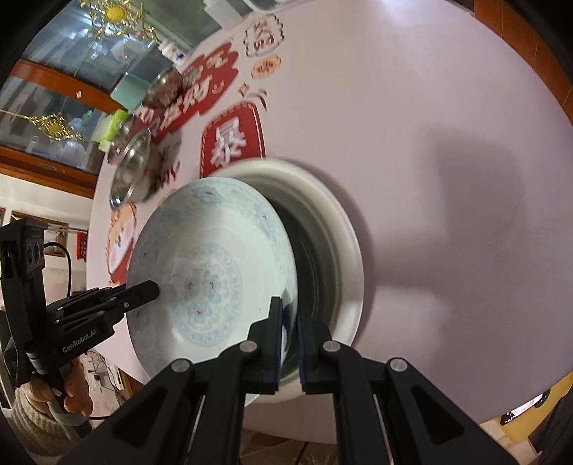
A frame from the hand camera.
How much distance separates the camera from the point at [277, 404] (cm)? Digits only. 16.6
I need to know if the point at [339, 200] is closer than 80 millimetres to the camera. No.
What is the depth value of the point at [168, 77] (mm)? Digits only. 284
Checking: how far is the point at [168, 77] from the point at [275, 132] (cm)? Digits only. 31.8
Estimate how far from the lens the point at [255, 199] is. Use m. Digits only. 0.134
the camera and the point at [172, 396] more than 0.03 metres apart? Yes.
